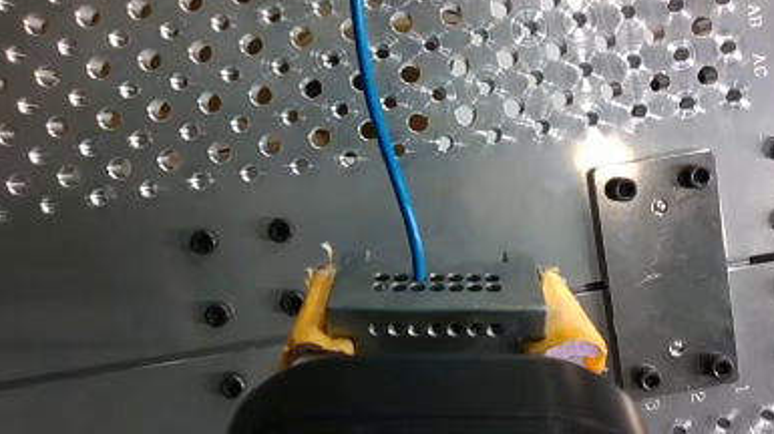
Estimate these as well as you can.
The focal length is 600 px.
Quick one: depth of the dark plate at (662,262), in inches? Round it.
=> Around 10in.
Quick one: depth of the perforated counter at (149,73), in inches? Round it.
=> Around 9in.
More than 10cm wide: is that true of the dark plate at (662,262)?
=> nope
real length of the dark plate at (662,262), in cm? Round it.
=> It measures roughly 10cm.
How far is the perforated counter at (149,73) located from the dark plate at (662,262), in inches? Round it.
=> Around 9in.
